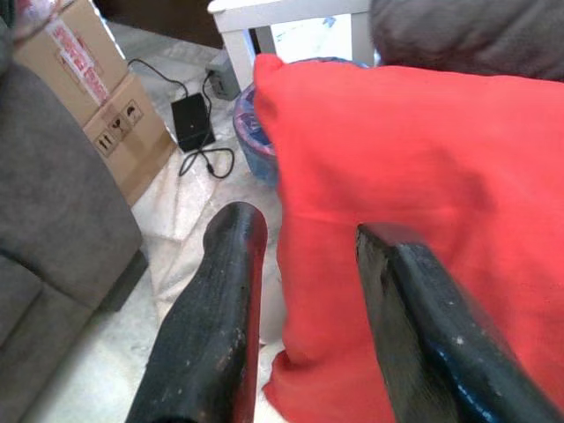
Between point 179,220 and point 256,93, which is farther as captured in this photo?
point 179,220

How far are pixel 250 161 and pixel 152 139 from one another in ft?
1.32

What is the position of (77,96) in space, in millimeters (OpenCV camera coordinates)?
(-410, -227, 703)

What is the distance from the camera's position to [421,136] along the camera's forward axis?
0.22 meters

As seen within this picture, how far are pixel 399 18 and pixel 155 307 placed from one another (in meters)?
0.67

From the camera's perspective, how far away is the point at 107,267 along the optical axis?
2.123 ft

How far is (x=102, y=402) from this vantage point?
2.089 ft

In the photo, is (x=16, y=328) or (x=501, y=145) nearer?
(x=501, y=145)

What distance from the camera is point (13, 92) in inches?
17.74

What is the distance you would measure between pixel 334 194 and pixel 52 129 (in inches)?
17.80

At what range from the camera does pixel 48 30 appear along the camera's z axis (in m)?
0.64

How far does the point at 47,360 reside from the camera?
0.59 metres

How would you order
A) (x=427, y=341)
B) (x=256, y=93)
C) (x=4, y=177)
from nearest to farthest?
(x=427, y=341) → (x=256, y=93) → (x=4, y=177)

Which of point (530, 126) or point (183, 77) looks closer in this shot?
point (530, 126)

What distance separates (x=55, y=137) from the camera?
20.07 inches

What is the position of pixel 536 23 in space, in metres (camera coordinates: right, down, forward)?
(0.149, -0.112, 0.211)

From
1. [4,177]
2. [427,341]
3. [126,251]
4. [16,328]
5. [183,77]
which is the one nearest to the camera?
[427,341]

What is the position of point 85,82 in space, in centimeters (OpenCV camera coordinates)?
(-40.1, -25.9, 71.5)

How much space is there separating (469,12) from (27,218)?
0.56 metres

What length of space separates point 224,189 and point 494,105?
71.5 cm

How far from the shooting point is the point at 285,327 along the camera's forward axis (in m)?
0.41

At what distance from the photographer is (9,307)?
19.12 inches

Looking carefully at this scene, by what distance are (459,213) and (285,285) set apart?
19.6cm
